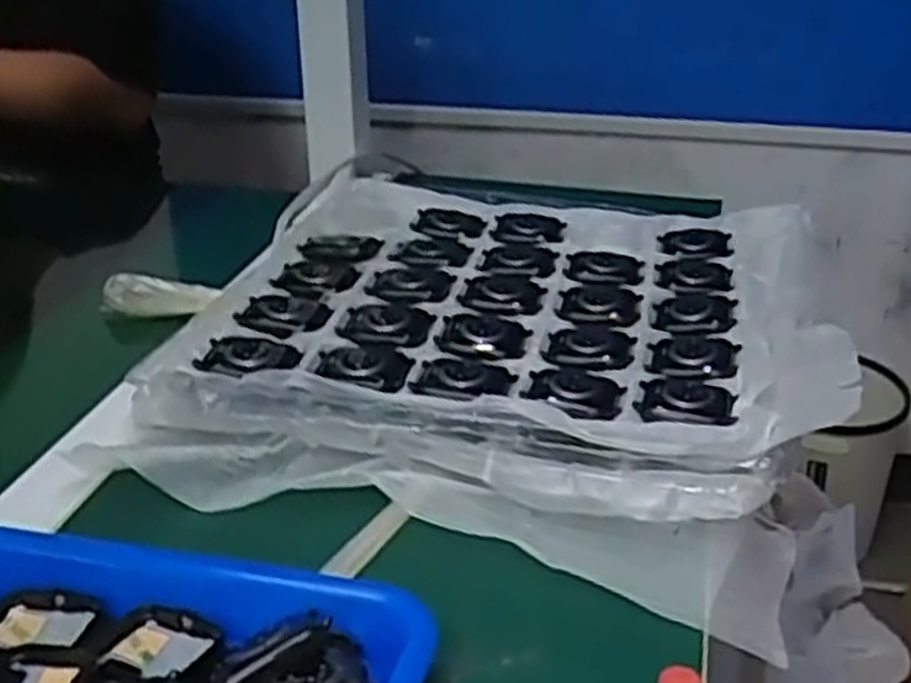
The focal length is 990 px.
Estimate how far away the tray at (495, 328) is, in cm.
54.8
